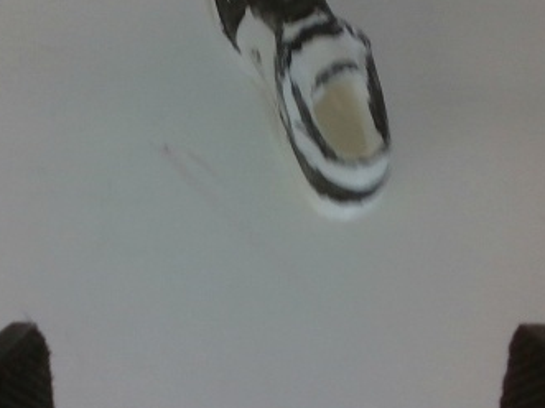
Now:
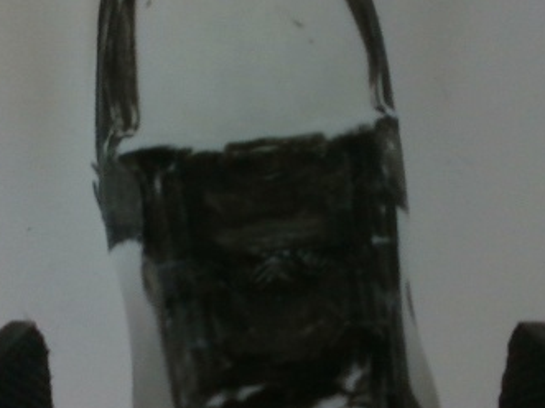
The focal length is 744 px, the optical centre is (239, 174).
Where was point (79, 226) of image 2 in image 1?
[246, 78]
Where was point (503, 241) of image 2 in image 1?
[409, 45]
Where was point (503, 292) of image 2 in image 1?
[416, 63]
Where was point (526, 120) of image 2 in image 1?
[402, 0]
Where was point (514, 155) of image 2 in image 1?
[402, 13]
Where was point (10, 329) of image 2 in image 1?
on the gripper
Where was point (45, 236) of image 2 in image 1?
[234, 85]
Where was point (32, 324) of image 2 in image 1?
on the gripper
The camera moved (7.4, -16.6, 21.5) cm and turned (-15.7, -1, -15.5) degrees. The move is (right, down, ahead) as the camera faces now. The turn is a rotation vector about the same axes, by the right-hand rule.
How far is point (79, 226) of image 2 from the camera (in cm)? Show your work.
Match in image 1: (246, 78)
Lens distortion: small
With the camera's turn undone = (246, 78) rotated by (15.7, 1, 15.5) degrees = (316, -132)
Shift in y = -132 − 226 = -358 px
Pixels from centre = -132 − 174 = -306 px
Depth = (focal length × move down − pixels from centre × move ahead) ÷ shift = (744 × (-16.6) − (-306) × 21.5) ÷ (-358) = (-12350.4 − (-6579)) ÷ (-358) = -5771.4 ÷ (-358) = 16.1 cm
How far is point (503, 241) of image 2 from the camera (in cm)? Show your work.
Match in image 1: (409, 45)
Lens distortion: small
With the camera's turn undone = (409, 45) rotated by (15.7, 1, 15.5) degrees = (497, -121)
Shift in y = -121 − 241 = -362 px
Pixels from centre = -121 − 174 = -295 px
Depth = (focal length × move down − pixels from centre × move ahead) ÷ shift = (744 × (-16.6) − (-295) × 21.5) ÷ (-362) = (-12350.4 − (-6342.5)) ÷ (-362) = -6007.9 ÷ (-362) = 16.6 cm
